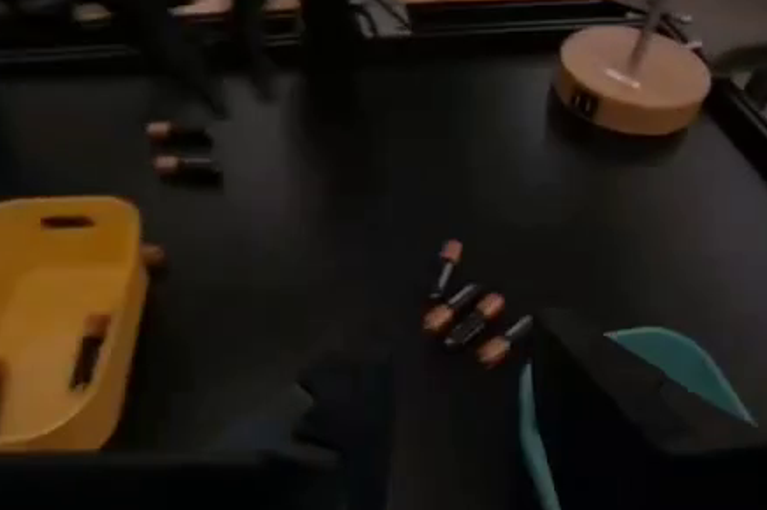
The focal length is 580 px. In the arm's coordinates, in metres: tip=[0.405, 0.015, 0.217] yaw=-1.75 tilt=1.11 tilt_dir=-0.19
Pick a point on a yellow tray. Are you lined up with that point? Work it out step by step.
Yellow tray: pixel (53, 271)
Where the gripper would land, going straight down: below the picture
Gap right in the picture ≈ -0.236 m
Gap up in the picture ≈ 0.178 m
Picture right, in the arm's axes = (cos(yaw), sin(yaw)) = (cos(-1.75), sin(-1.75)) = (-0.178, -0.984)
Picture up, in the arm's axes = (-sin(yaw), cos(yaw)) = (0.984, -0.178)
Move = gap right × picture right + gap up × picture up = -0.236 × (-0.178, -0.984) + 0.178 × (0.984, -0.178) = (0.217, 0.201) m
Goal = tip + move = (0.405, 0.015) + (0.217, 0.201) = (0.622, 0.216) m
Distance to move = √(0.217² + 0.201²) = 0.296 m
Lined up (within 0.02 m)? 0.296 ≥ 0.02, so no
